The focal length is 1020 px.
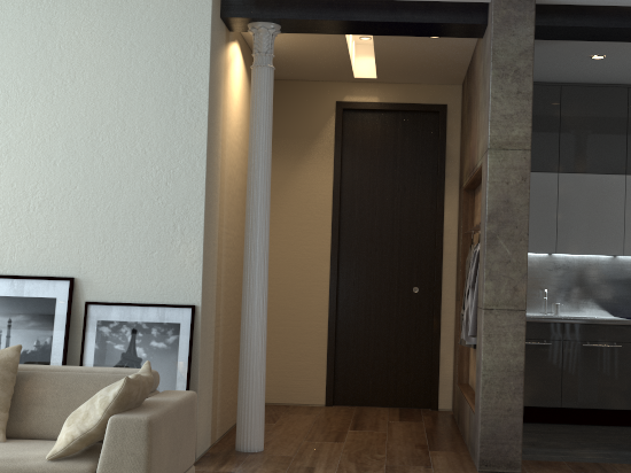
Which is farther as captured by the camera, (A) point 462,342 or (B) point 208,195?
(A) point 462,342

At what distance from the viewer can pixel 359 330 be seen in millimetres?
9404

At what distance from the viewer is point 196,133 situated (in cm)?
653

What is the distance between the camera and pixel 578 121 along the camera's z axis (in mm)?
9000

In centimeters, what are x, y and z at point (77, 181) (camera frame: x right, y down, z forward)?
(-151, -35, 658)

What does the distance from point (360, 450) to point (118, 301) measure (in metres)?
1.95

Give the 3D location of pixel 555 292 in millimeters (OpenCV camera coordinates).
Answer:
(2228, 515, 9318)

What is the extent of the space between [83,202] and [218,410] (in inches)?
69.7

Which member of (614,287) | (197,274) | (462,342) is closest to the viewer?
(197,274)

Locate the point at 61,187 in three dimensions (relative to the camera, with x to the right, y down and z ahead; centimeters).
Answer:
(-161, -31, 659)

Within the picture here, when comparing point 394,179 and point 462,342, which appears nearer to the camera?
point 462,342

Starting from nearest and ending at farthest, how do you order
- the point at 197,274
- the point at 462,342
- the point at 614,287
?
the point at 197,274 → the point at 462,342 → the point at 614,287

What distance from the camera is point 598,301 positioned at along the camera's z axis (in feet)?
30.5

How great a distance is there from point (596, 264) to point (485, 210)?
10.9 feet

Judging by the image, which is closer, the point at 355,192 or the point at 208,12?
the point at 208,12

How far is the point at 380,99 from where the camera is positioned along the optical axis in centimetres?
939

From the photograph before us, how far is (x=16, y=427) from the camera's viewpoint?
4825 millimetres

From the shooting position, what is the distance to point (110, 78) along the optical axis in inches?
259

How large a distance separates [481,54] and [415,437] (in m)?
2.87

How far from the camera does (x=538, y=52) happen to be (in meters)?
7.89

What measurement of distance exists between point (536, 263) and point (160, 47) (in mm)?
4351

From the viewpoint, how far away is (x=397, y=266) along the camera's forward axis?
940cm

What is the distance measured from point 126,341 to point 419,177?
385 cm
